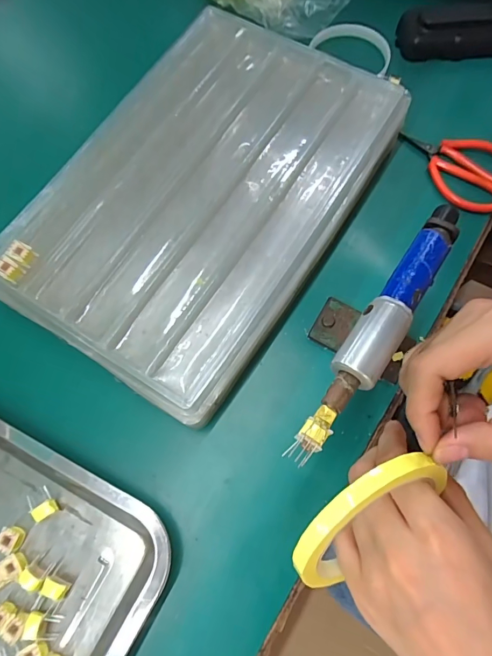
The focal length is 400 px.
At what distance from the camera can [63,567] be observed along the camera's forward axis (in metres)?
0.277

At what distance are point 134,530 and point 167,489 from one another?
3.7cm

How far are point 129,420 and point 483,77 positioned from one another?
0.501 meters

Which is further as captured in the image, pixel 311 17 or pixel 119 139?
pixel 311 17

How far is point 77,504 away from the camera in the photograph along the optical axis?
0.290m

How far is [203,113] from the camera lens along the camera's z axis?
378 mm

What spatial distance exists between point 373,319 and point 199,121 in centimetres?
26.7

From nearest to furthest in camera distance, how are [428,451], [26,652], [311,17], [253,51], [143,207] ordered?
[428,451] → [26,652] → [143,207] → [253,51] → [311,17]

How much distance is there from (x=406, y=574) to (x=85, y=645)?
22.5 centimetres

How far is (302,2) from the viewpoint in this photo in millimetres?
434

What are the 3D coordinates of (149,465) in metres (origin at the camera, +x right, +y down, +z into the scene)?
(-0.076, 0.109, 0.306)

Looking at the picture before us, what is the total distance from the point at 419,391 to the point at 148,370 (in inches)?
6.93

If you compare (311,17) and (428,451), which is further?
(311,17)

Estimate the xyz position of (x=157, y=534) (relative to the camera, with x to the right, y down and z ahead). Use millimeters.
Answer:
(-62, 144, 265)

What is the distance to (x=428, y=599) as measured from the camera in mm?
182

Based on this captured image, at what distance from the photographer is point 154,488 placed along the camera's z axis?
0.979ft

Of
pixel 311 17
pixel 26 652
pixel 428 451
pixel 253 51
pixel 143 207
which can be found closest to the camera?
pixel 428 451

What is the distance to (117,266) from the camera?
1.036 feet

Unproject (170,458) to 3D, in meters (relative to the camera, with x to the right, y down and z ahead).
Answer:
(-0.060, 0.103, 0.306)

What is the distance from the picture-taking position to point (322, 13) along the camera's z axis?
434 millimetres

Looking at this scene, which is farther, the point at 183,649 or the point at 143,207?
the point at 143,207

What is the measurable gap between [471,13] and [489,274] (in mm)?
384

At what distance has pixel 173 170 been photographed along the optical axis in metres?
0.356
